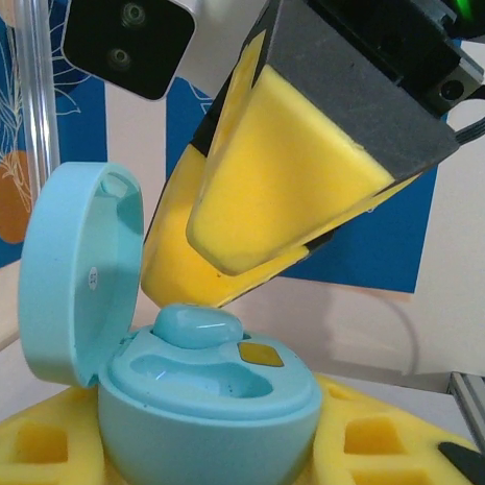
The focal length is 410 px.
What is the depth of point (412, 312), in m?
0.649
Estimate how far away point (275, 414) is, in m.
0.059
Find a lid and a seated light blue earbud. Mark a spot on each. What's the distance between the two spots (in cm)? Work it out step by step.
Lid: at (58, 334), depth ~ 5.8 cm
Seated light blue earbud: at (190, 328), depth ~ 8.4 cm
Difference across the image ~ 1.8 cm
Depth difference = 8.4 - 5.8 = 2.6 cm
Distance = sqrt(difference across the image**2 + depth difference**2) = sqrt(1.8**2 + 2.6**2) = 3.2 cm
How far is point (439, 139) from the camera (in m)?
0.095
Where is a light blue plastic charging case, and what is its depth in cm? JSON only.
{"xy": [201, 422], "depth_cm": 5.5}
